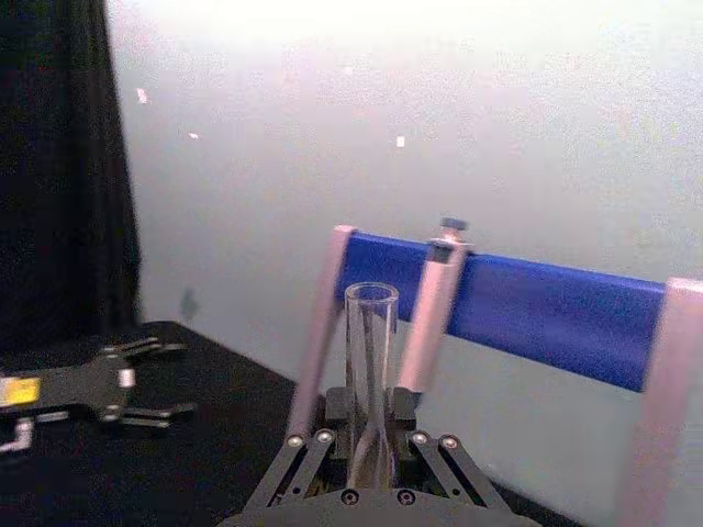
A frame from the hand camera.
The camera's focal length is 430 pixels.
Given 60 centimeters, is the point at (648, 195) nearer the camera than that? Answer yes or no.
Yes.
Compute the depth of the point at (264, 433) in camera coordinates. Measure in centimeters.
54.0 centimeters.
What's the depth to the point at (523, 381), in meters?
0.438 meters.
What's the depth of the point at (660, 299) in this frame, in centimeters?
25.6 centimeters.
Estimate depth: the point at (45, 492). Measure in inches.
16.9 inches.
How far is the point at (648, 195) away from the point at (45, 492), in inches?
24.5 inches.
